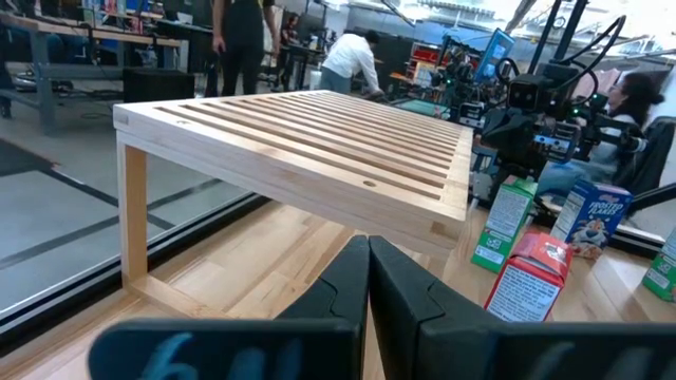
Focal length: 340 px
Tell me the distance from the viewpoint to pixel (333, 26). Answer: Around 474.9 cm.
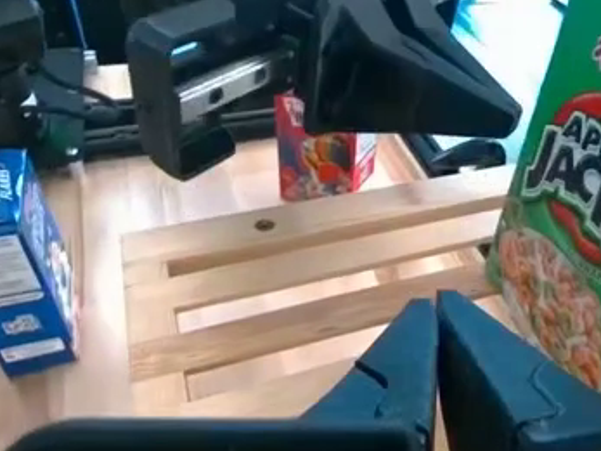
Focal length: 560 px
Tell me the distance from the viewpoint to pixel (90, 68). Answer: Around 65.8 cm.
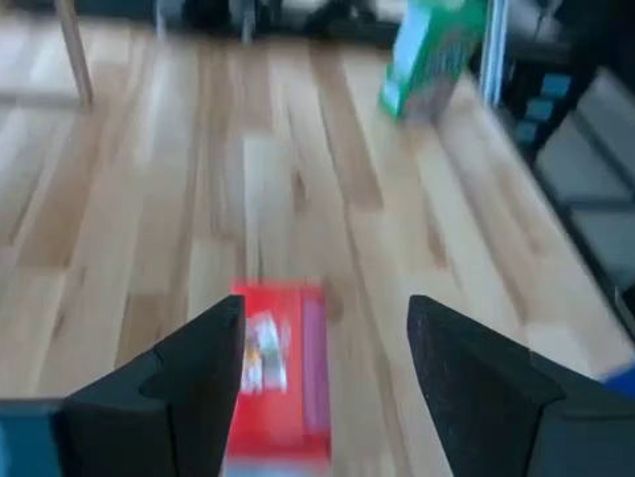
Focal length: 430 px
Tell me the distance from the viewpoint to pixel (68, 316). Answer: Around 27.9 cm.
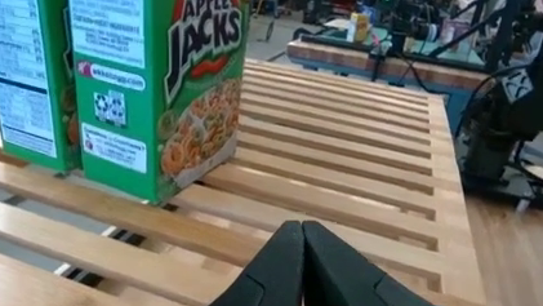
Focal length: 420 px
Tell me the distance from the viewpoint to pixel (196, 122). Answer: Around 19.1 cm.
